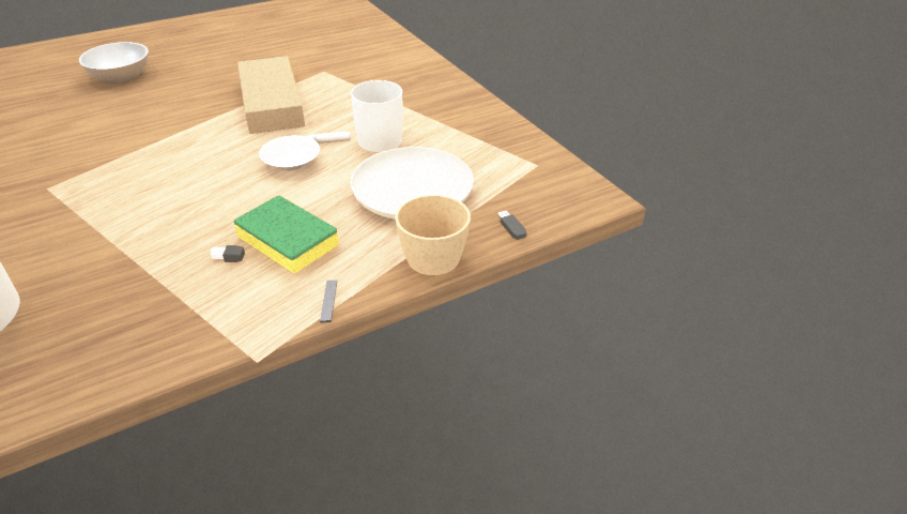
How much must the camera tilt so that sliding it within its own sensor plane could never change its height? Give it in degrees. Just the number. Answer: 50
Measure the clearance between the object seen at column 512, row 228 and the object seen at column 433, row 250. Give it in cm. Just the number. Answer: 7
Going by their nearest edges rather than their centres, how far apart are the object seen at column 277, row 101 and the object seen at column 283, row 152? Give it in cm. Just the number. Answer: 6
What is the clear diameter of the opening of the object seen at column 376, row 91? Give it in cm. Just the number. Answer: 7
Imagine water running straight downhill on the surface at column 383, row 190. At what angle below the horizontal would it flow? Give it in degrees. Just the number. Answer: 0
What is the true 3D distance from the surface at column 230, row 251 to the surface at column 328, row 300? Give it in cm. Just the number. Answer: 14
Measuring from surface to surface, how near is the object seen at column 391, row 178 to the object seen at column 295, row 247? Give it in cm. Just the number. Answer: 6
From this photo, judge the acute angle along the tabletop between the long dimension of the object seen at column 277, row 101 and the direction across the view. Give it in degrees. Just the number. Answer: 73
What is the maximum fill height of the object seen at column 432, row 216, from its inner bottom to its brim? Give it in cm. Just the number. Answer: 6
